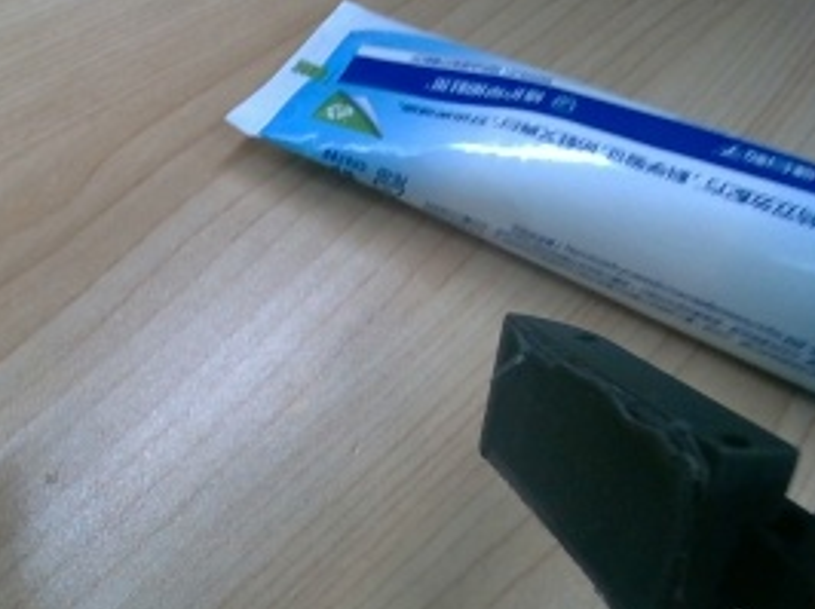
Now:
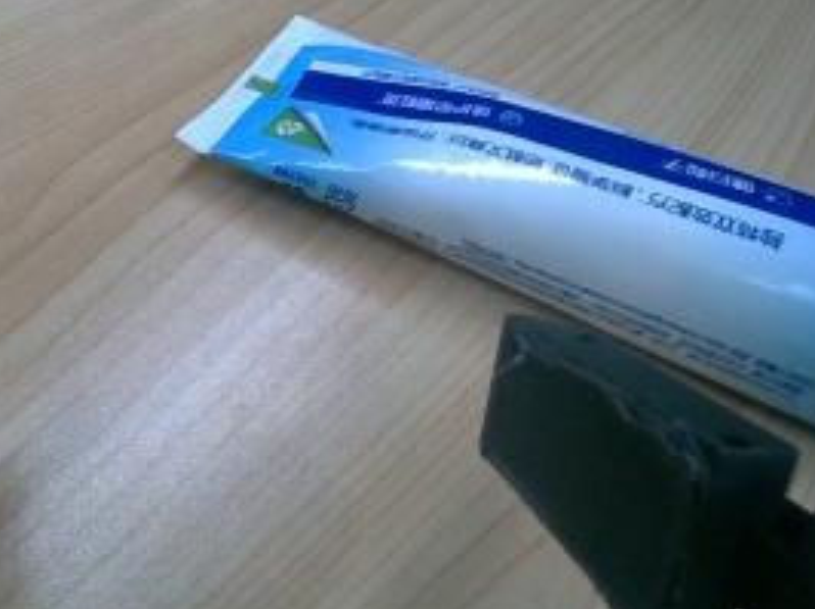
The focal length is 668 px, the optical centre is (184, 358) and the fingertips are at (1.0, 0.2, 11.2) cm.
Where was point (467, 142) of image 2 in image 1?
[519, 127]
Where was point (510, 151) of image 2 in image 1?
[563, 136]
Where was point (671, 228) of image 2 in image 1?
[727, 214]
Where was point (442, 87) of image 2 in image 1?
[493, 72]
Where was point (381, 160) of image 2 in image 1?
[431, 144]
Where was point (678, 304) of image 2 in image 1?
[733, 291]
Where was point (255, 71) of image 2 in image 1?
[303, 56]
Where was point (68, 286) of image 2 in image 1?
[119, 265]
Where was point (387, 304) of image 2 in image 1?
[434, 288]
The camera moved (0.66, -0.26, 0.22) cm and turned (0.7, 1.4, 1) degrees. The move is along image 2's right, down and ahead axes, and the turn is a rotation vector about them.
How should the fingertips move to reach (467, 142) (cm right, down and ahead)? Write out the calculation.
Match in image 1: (519, 127)
Lens distortion: small
With the camera's turn undone = (519, 127) rotated by (-0.7, -1.4, -1) degrees = (494, 133)
Shift in x = 494 − 467 = 27 px
Pixels from centre = 494 − 184 = 310 px
Depth = (focal length × move right − pixels from centre × move ahead) / shift = (668 × 0.66 − 310 × 0.22) / 27 = (440.88 − 68.2) / 27 = 372.68 / 27 = 13.8 cm
Right of the camera = (x − centre x) × depth / focal length = (467 − 184) × 13.8 / 668 = 5.8 cm
Down from the camera = (y − centre y) × depth / focal length = (142 − 358) × 13.8 / 668 = -4.5 cm
Offset = (right, down, depth) − fingertips = (5.8, -4.5, 13.8) − (1.0, 0.2, 11.2) = (4.8, -4.7, 2.6) cm
Would closing now pinch that exact spot? no
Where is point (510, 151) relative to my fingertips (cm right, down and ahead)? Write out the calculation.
Match in image 1: (563, 136)
Lens distortion: small
With the camera's turn undone = (563, 136) rotated by (-0.7, -1.4, -1) degrees = (536, 142)
Shift in x = 536 − 510 = 26 px
Pixels from centre = 536 − 184 = 352 px
Depth = (focal length × move right − pixels from centre × move ahead) / shift = (668 × 0.66 − 352 × 0.22) / 26 = (440.88 − 77.44) / 26 = 363.44 / 26 = 14.0 cm
Right of the camera = (x − centre x) × depth / focal length = (510 − 184) × 14.0 / 668 = 6.8 cm
Down from the camera = (y − centre y) × depth / focal length = (151 − 358) × 14.0 / 668 = -4.3 cm
Offset = (right, down, depth) − fingertips = (6.8, -4.3, 14.0) − (1.0, 0.2, 11.2) = (5.8, -4.5, 2.8) cm
Would closing now pinch that exact spot? no
